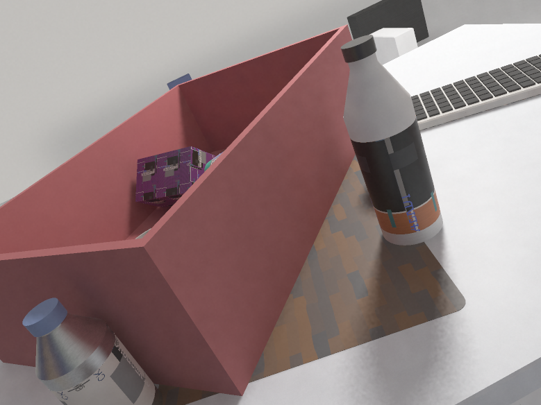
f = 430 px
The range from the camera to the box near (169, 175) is 74.3 cm.
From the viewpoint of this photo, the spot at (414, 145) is 41.1 cm away.
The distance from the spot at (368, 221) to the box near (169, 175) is 37.3 cm.
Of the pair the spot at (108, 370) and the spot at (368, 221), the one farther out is the spot at (368, 221).
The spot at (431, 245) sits 44.5 cm from the camera.
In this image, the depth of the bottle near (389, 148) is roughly 40.5 cm.
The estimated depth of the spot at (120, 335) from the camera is 39.8 cm.
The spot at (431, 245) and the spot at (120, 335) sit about 31.9 cm from each other.
